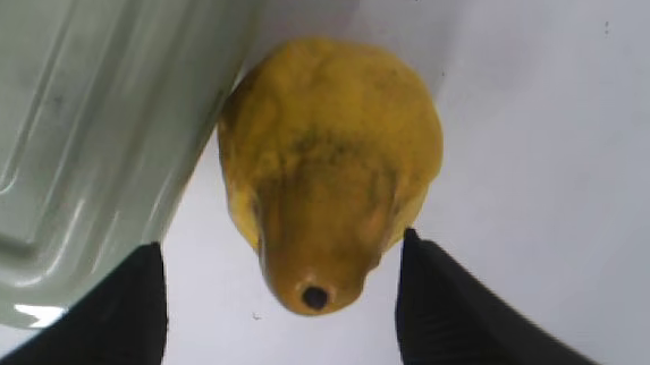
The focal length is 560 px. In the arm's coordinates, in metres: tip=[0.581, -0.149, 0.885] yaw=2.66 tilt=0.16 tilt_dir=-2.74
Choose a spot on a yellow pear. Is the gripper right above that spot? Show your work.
Yellow pear: at (330, 139)
Where the gripper would land: (279, 264)
Offset right in the picture ~ 0.016 m
Offset up in the picture ~ 0.023 m
Picture right, in the arm's axes = (cos(yaw), sin(yaw)) = (cos(2.66), sin(2.66)) = (-0.886, 0.463)
Picture up, in the arm's axes = (-sin(yaw), cos(yaw)) = (-0.463, -0.886)
Move = offset right * picture right + offset up * picture up = 0.016 * (-0.886, 0.463) + 0.023 * (-0.463, -0.886) = (-0.025, -0.013) m
Goal = tip + move = (0.581, -0.149) + (-0.025, -0.013) = (0.556, -0.162) m
Distance to move = sqrt((-0.025)**2 + (-0.013)**2) = 0.028 m
Lined up (within 0.02 m)? 0.028 >= 0.02, so no
